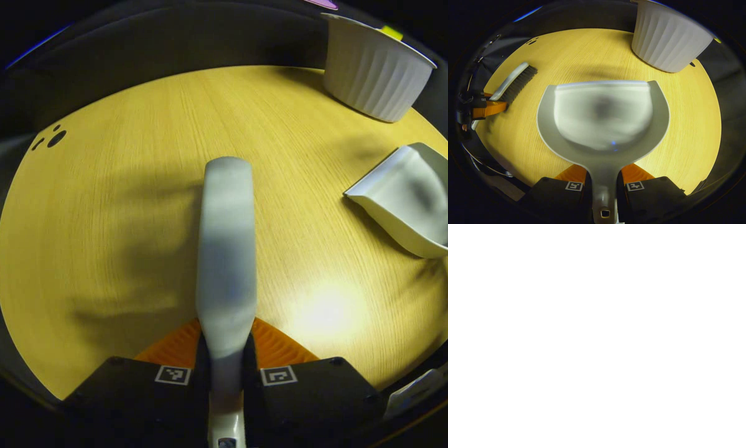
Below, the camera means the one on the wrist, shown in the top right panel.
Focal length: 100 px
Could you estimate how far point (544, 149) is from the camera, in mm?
Depth: 158 mm.

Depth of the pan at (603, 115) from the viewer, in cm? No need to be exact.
I'd estimate 17 cm.

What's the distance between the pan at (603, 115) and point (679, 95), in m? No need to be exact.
approx 0.19 m

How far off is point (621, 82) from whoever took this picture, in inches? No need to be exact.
Point (621, 82) sits about 6 in away.

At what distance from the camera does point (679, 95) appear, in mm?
176 mm or so.

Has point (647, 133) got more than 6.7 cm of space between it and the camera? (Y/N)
Y.

